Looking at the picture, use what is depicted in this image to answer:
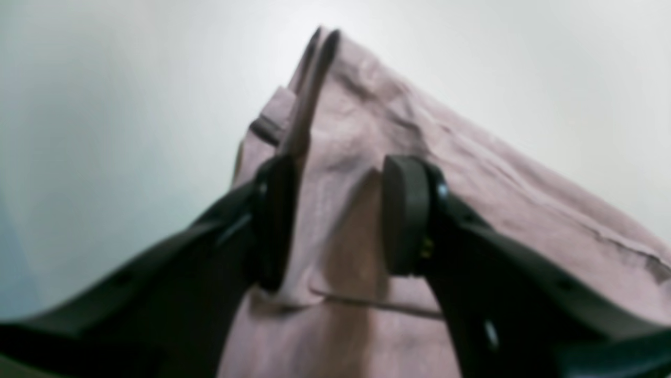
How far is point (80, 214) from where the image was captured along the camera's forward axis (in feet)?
0.354

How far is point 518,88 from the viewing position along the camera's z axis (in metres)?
0.170

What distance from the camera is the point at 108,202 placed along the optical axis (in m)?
0.111

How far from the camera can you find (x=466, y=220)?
0.278 feet

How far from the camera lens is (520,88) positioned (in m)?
0.170

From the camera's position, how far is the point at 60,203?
106 millimetres

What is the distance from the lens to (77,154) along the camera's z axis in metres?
0.108

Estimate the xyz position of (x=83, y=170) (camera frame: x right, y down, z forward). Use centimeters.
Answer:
(-9.9, -0.8, 10.8)

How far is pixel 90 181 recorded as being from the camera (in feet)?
0.358

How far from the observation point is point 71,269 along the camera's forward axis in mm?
106
